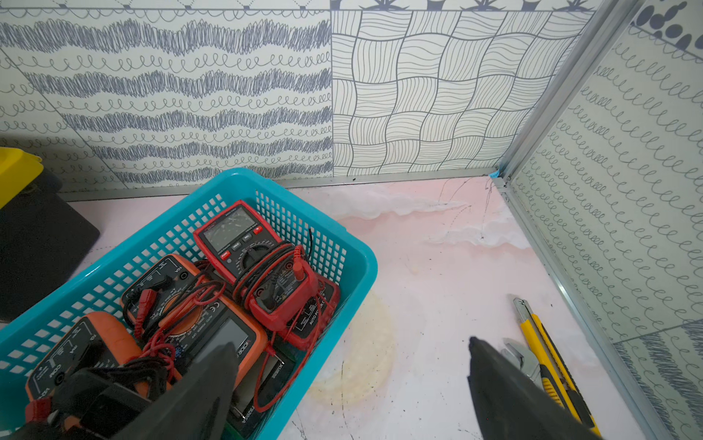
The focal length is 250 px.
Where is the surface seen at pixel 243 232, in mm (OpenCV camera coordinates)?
(-136, 21, 320)

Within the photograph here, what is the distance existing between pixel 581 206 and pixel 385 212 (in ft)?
1.095

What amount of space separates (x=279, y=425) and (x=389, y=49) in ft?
1.411

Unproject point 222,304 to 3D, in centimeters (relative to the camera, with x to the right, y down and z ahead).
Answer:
(-14.3, 9.4, 27.9)

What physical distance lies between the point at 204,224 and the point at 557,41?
1.914 feet

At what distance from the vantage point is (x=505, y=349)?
1.083 ft

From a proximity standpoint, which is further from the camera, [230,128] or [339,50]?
[230,128]

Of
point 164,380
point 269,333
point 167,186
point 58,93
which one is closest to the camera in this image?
point 164,380

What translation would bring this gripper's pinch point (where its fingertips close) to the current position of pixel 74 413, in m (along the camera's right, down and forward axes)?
(-0.172, 0.065, 0.059)

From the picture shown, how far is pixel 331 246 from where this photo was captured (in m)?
0.317

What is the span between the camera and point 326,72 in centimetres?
37.1

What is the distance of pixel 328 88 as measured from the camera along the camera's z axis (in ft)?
1.277

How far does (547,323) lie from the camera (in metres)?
0.357

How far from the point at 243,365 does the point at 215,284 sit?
93 mm

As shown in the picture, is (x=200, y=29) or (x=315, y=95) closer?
(x=200, y=29)

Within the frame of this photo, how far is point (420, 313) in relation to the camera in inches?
14.15

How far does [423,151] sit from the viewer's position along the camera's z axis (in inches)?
20.09

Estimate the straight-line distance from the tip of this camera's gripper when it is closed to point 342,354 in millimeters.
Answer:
261

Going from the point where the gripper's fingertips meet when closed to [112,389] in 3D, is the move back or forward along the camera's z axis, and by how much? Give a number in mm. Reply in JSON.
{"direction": "forward", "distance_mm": 64}

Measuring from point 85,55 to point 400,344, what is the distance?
0.550 m

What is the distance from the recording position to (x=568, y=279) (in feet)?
1.402

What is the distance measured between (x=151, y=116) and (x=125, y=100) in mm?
34

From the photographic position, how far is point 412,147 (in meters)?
0.498

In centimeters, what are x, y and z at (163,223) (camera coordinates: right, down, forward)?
(-22.9, 0.9, 30.6)

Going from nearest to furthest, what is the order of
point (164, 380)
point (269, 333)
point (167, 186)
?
point (164, 380)
point (269, 333)
point (167, 186)

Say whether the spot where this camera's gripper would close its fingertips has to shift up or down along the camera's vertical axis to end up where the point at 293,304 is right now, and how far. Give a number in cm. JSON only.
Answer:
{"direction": "down", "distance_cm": 4.1}

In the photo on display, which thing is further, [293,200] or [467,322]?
[467,322]
